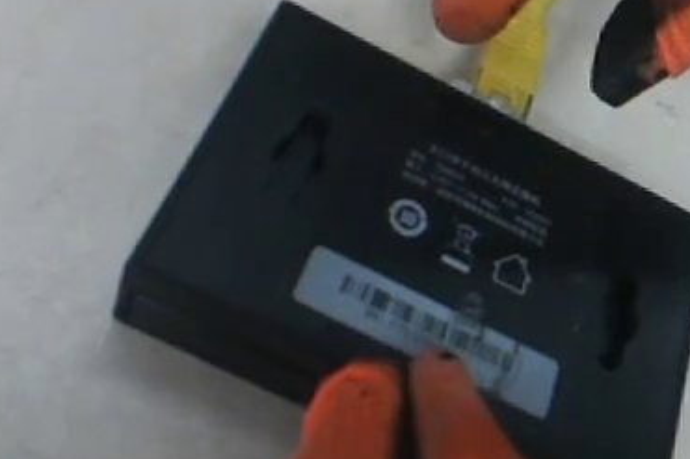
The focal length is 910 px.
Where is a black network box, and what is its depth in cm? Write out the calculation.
Location: (356, 210)
Opposite edges: (192, 155), (683, 386)
Apparent size = sqrt((683 - 192)^2 + (386 - 155)^2) = 543 px
Physical size: about 7.9 cm
Depth = focal length * physical size / apparent size = 910 * 7.9 / 543 = 13.2 cm
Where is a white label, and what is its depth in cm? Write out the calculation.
Location: (339, 288)
Opposite edges: (303, 270), (553, 393)
Apparent size = sqrt((553 - 303)^2 + (393 - 270)^2) = 279 px
Physical size: about 3.9 cm
Depth = focal length * physical size / apparent size = 910 * 3.9 / 279 = 12.7 cm
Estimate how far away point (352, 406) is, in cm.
9.9
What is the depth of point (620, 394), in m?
0.132
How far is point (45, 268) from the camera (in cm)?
13.6
